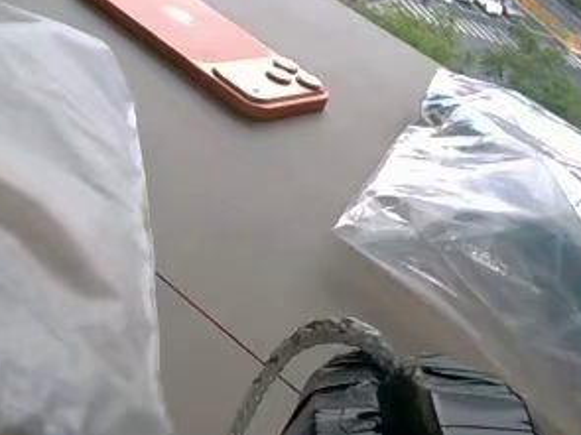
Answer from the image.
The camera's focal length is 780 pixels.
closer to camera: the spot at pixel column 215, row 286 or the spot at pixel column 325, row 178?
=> the spot at pixel column 215, row 286
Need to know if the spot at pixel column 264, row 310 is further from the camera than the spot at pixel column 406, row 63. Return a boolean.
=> false
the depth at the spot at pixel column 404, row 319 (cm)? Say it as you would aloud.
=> thirty centimetres
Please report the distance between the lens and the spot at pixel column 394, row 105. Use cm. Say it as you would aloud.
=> forty-seven centimetres
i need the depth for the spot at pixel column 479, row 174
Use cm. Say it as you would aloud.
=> thirty-four centimetres
